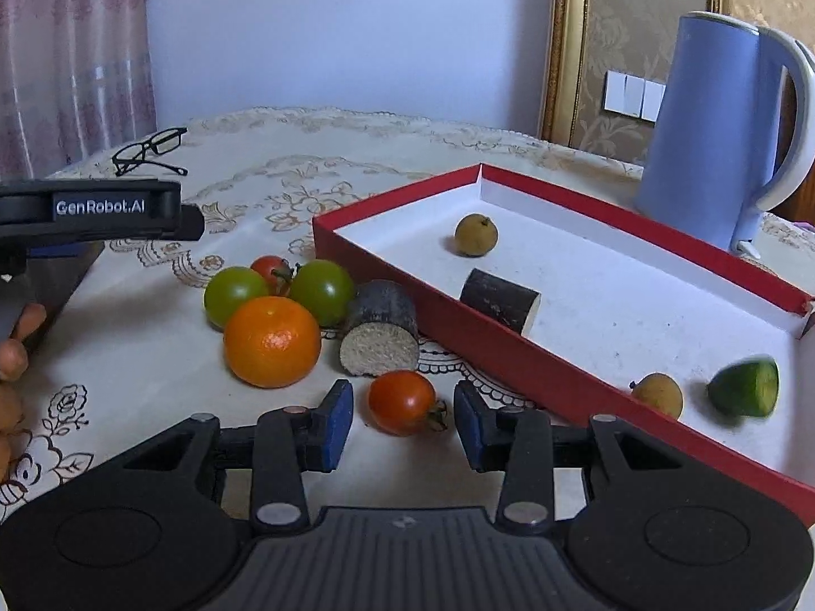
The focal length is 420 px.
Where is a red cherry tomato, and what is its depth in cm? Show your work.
Position in the image: (403, 401)
Endpoints: (368, 409), (437, 397)
Span in the image = sqrt((437 - 368)^2 + (409 - 397)^2) = 70 px
True span: about 2.8 cm
Depth = focal length * true span / span in the image = 420 * 2.8 / 70 = 16.8 cm
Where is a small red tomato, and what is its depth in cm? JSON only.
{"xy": [270, 269], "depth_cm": 22.6}
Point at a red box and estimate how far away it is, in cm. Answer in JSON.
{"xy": [577, 382], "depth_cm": 15.2}
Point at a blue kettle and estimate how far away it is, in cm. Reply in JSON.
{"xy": [723, 140], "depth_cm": 28.3}
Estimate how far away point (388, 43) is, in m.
0.91
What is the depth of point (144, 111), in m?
1.14
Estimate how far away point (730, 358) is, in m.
0.20
